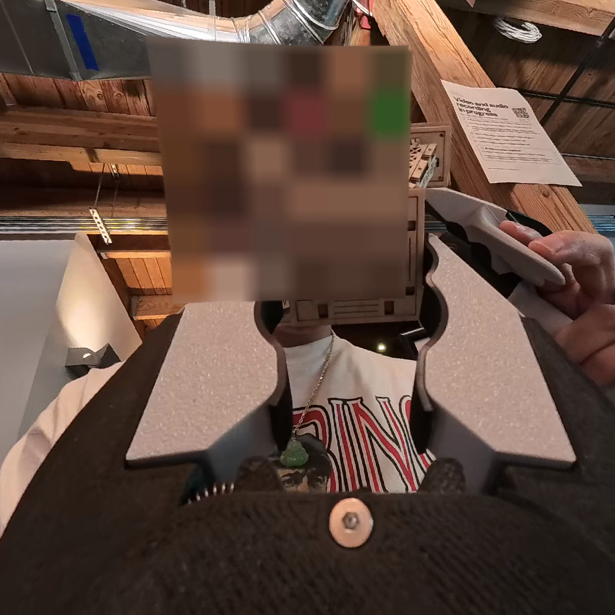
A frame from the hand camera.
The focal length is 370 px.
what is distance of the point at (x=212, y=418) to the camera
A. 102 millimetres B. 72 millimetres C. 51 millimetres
B
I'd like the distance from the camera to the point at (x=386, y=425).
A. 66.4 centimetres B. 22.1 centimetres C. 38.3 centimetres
C
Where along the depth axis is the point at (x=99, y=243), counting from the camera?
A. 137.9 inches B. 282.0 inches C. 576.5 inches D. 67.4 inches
A
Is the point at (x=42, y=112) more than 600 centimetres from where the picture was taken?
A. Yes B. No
B
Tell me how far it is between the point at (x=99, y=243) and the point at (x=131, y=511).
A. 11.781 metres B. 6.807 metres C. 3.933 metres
C
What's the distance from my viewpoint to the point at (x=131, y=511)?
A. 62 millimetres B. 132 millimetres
A
